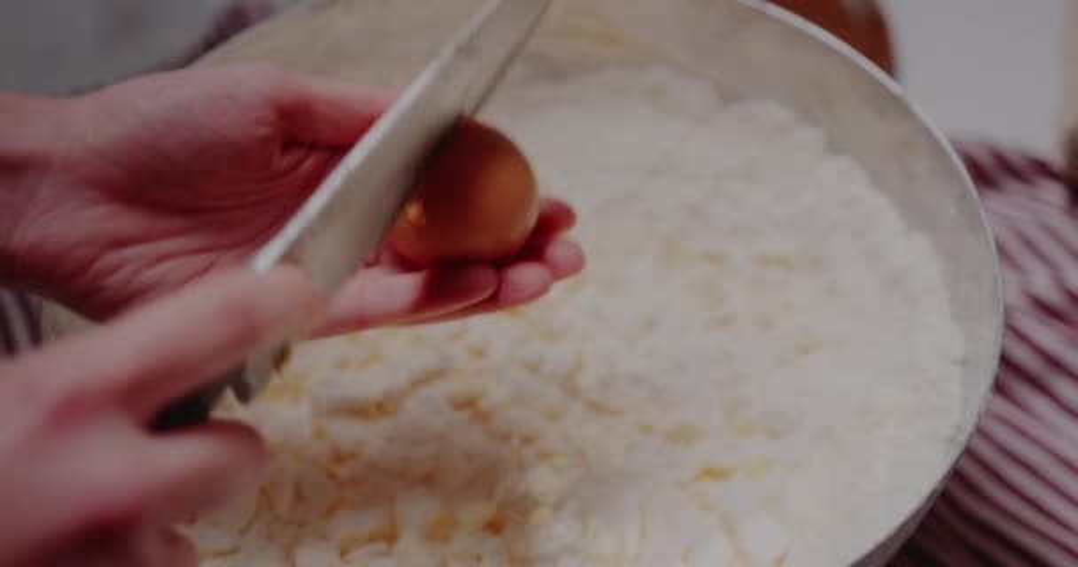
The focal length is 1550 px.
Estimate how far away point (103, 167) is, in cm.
50.1
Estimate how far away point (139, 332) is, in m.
0.35
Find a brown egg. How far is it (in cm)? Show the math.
Position in the image: (468, 201)
Endpoints: (412, 261), (518, 149)
Span in pixels = sqrt((518 - 412)^2 + (261 - 149)^2) = 154 px
Real span: about 4.9 cm
Depth = focal length * real span / span in pixels = 1550 * 4.9 / 154 = 49.3 cm
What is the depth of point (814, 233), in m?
0.57
